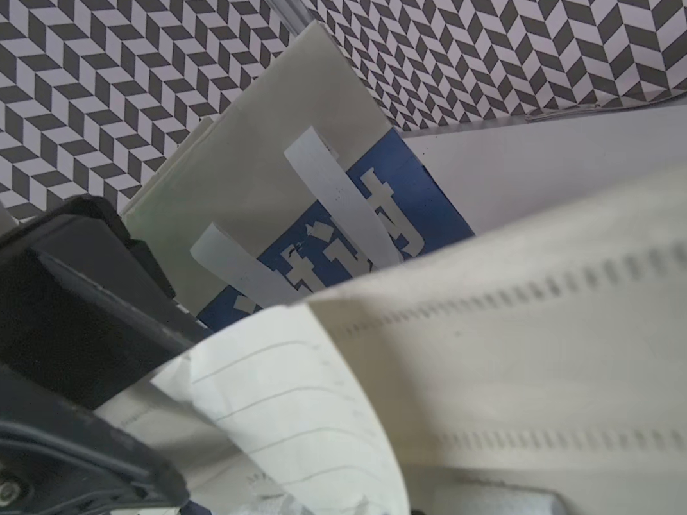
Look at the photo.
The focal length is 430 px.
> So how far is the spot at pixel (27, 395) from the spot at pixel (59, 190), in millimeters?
About 562 mm.
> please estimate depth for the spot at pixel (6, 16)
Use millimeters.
About 520 mm.
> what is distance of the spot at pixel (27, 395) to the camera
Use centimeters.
About 10.3 cm.
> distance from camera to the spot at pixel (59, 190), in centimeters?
About 57.5 cm.
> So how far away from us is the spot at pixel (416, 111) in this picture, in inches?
About 27.3 in.
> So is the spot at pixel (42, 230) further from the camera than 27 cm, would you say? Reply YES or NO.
NO.
